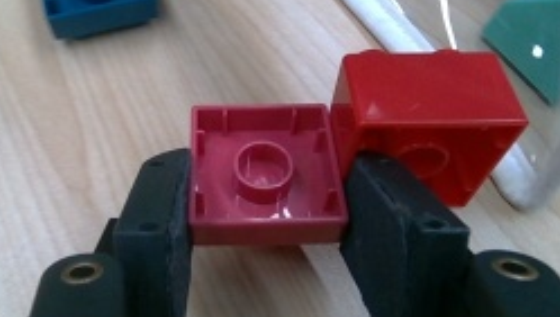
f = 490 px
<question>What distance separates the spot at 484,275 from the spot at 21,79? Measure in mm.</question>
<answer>127 mm</answer>
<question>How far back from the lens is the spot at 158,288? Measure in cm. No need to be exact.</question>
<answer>7 cm</answer>
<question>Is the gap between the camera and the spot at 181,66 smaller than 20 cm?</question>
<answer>yes</answer>
